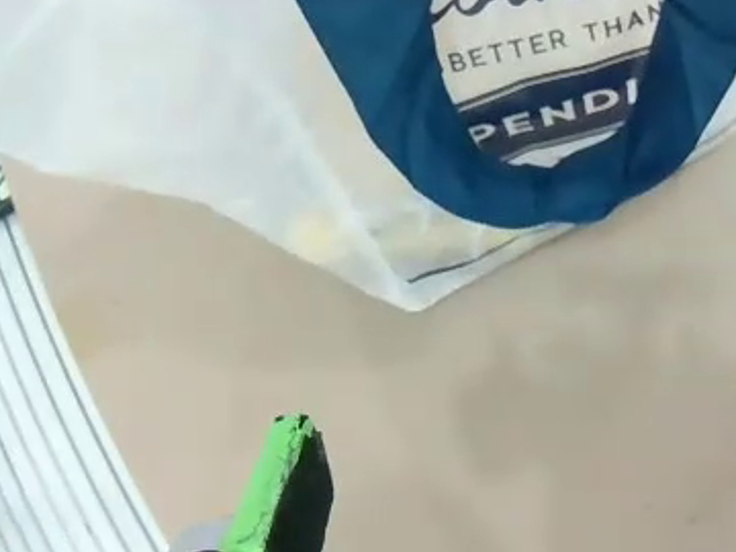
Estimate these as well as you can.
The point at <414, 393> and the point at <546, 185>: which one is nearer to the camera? The point at <546, 185> is closer to the camera.
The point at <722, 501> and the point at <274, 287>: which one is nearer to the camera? The point at <722, 501> is closer to the camera.
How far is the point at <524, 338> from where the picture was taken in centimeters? Roughly 41.0 centimetres from the viewpoint.
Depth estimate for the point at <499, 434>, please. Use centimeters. Its depth is about 40.4 centimetres.
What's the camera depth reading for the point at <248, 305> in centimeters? Somewhere near 45.1 centimetres.
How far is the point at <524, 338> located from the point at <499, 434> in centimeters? It comes to 5.6 centimetres.
